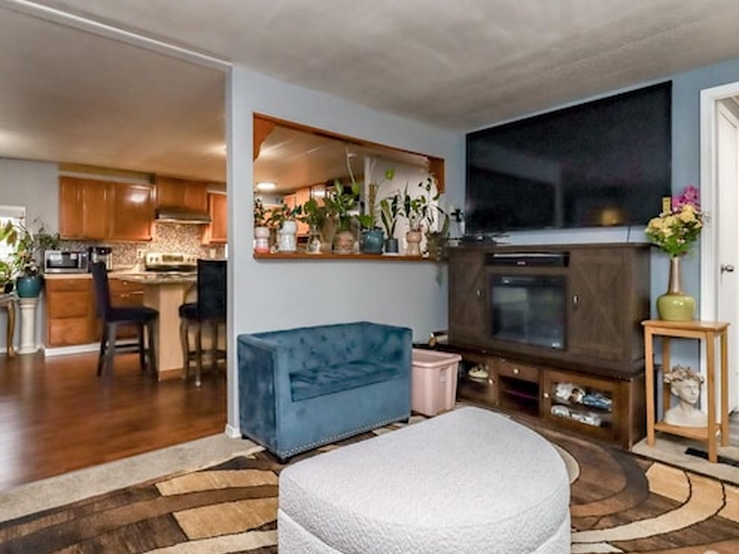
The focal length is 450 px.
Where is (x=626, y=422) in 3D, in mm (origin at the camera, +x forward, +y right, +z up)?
(2939, 1568, -892)

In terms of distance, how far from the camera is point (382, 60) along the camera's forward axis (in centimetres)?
284

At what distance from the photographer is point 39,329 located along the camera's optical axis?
5.46 m

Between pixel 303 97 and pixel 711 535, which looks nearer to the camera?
pixel 711 535

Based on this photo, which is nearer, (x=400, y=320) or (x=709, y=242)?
(x=709, y=242)

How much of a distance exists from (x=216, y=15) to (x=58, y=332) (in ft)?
15.5

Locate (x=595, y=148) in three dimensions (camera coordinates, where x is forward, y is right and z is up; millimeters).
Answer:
(3586, 1705, 984)

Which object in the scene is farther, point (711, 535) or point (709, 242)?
point (709, 242)

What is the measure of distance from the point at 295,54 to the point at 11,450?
293 cm

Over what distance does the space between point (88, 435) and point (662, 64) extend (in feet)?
14.6

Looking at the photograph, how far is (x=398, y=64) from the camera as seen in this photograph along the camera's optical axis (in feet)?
9.59

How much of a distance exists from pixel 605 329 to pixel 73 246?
624 centimetres

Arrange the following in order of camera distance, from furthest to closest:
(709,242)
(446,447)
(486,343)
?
1. (486,343)
2. (709,242)
3. (446,447)

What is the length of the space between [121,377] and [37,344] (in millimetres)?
2122

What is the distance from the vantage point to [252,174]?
298cm

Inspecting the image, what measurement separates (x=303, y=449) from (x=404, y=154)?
2759 mm

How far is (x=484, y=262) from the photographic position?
3.82 m

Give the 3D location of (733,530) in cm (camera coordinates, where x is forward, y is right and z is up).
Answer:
(201, 149, -105)

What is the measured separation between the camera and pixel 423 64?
2.94 meters

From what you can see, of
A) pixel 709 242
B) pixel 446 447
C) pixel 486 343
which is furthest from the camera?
pixel 486 343

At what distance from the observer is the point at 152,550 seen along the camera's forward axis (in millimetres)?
1695

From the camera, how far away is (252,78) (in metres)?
2.96

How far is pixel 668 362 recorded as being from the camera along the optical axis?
323 centimetres
